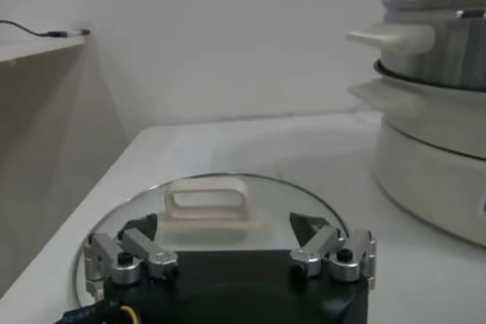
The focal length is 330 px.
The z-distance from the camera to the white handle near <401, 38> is 11.2 inches.
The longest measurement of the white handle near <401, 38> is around 3.3 inches.
